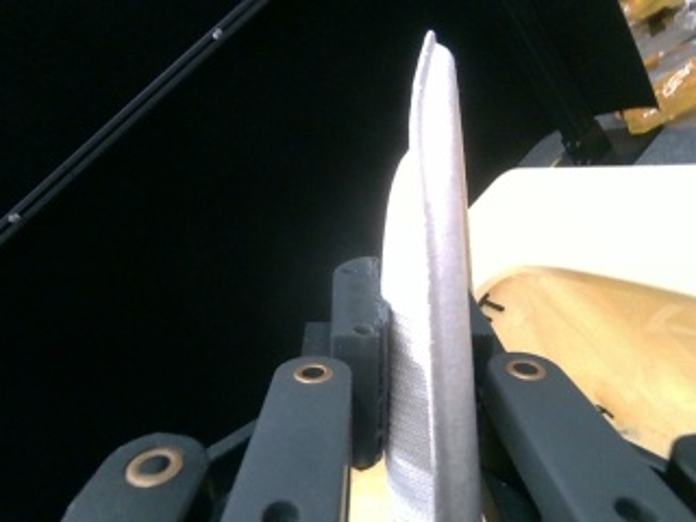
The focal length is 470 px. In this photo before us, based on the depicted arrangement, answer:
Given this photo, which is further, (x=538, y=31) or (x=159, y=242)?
(x=538, y=31)

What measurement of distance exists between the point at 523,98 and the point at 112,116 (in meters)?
1.182

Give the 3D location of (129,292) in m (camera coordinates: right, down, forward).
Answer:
(-0.530, 0.076, 1.142)

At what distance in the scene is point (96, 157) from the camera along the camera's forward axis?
1.057 metres

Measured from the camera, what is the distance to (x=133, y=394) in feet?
3.910

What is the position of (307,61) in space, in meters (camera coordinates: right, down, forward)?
(-0.102, -0.503, 1.192)

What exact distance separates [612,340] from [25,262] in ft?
3.888

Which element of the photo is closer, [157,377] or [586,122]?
[157,377]

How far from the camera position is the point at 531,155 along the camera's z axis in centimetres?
155.6

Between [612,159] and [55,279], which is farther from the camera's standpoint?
[612,159]

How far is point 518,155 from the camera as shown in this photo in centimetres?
152.0

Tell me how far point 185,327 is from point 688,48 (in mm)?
1905

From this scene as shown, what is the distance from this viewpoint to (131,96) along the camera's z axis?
1068 mm

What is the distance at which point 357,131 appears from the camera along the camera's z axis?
1272 mm

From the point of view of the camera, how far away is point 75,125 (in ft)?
3.403

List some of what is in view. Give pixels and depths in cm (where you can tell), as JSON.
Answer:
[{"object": "bin", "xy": [670, 316], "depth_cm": 18.0}, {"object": "plate", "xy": [433, 316]}]

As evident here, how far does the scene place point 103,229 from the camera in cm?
109.3

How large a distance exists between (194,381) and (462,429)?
1.274 metres
